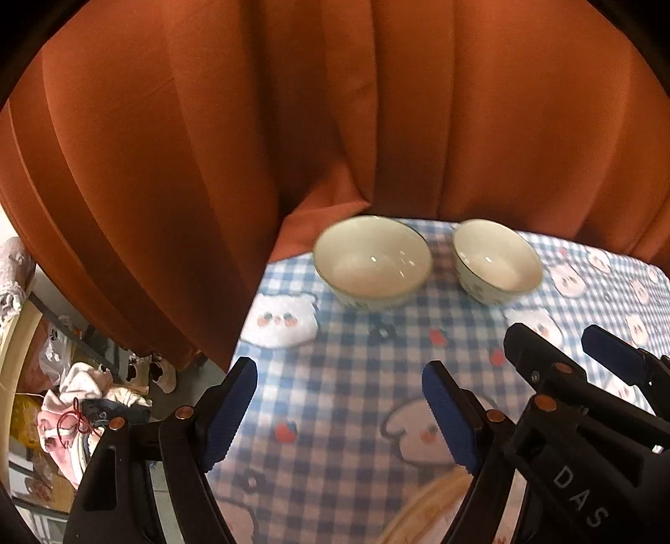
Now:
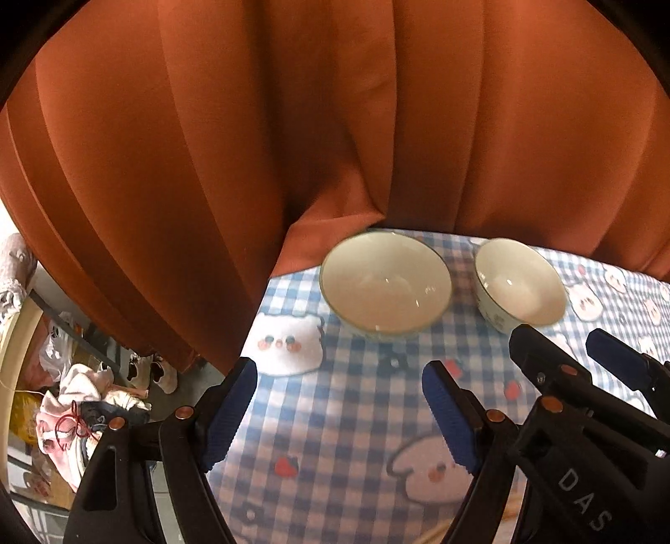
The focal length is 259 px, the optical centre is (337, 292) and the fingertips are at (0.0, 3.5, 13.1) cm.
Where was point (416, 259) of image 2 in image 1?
[400, 239]
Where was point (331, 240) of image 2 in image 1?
[322, 227]
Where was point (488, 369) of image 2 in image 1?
[472, 338]
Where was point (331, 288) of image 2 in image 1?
[324, 266]
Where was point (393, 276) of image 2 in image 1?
[379, 254]
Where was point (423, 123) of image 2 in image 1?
[403, 119]
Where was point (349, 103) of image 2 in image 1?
[337, 104]
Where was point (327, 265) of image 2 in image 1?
[319, 247]
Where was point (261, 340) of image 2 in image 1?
[260, 317]
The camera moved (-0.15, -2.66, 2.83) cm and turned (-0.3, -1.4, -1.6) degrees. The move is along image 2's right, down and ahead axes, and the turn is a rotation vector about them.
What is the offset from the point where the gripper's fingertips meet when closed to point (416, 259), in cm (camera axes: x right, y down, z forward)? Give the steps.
In image 1: (400, 239)
Lens distortion: small
Corrected for the turn = (400, 239) rotated by (0.3, 1.4, 1.6) degrees = (408, 239)
Disparity in y = 239 − 259 = -20 px
Pixels from centre = 239 − 292 = -53 px
Depth = (focal length × move down − pixels from centre × move ahead) / disparity = (259 × (-2.66) − (-53) × 2.83) / (-20) = (-688.94 − (-149.99)) / (-20) = -538.95 / (-20) = 26.9 cm
Right of the camera ≈ 8.5 cm
Down from the camera ≈ -3.6 cm
Offset = (right, down, depth) − fingertips = (8.5, -3.6, 26.9) − (0.0, 3.5, 13.1) = (8.5, -7.1, 13.8) cm
Between the fingers? no
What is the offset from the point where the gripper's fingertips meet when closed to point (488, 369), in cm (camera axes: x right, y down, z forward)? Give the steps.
In image 1: (472, 338)
Lens distortion: too large to triangulate
Estimated depth ≈ 23.8 cm
Right of the camera ≈ 16.4 cm
Down from the camera ≈ 8.4 cm
Offset = (right, down, depth) − fingertips = (16.4, 8.4, 23.8) − (0.0, 3.5, 13.1) = (16.4, 4.9, 10.7) cm
Between the fingers? no
